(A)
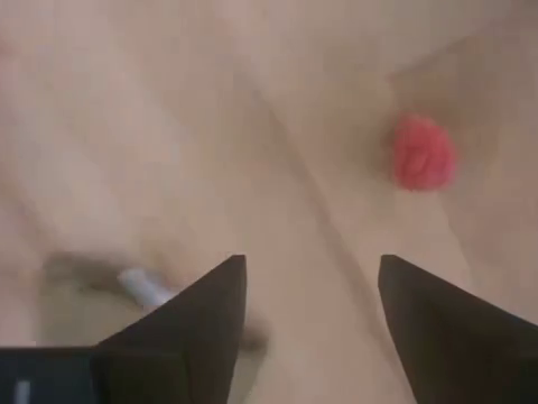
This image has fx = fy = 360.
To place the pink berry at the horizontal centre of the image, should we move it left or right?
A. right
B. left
B
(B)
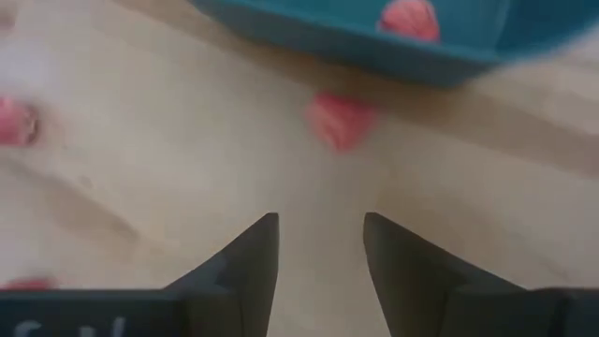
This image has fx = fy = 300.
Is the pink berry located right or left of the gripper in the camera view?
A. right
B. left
B
